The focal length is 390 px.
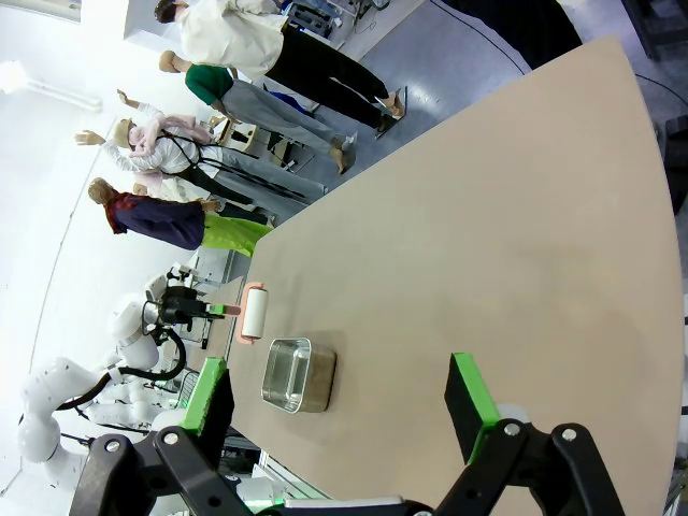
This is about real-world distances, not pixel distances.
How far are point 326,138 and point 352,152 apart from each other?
0.419 meters

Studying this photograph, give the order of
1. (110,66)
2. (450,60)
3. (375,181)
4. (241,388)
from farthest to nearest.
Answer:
(110,66), (450,60), (241,388), (375,181)

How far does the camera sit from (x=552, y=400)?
1.000 feet

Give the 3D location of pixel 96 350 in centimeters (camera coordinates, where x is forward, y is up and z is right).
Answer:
(304.2, -79.8, -231.1)

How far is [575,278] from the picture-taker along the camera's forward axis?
325mm

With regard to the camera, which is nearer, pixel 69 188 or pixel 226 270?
pixel 69 188

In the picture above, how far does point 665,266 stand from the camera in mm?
246

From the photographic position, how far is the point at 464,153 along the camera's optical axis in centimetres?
52.3

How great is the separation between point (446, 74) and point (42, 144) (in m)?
3.650

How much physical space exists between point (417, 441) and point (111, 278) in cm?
358.5

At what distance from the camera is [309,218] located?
94.9 centimetres

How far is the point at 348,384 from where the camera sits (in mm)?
584

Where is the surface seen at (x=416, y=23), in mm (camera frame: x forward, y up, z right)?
(2702, 1957, 576)

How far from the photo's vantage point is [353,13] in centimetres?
342.4

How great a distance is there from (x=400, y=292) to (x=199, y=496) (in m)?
0.491

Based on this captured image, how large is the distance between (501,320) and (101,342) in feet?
12.104

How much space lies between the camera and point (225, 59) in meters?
1.730

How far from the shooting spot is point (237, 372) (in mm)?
1057

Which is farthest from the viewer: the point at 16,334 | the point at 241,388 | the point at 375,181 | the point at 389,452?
the point at 16,334

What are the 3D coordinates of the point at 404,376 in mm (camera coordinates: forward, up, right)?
(486, -144, 76)

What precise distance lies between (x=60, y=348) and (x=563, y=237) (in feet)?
12.674

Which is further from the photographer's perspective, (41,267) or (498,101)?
(41,267)
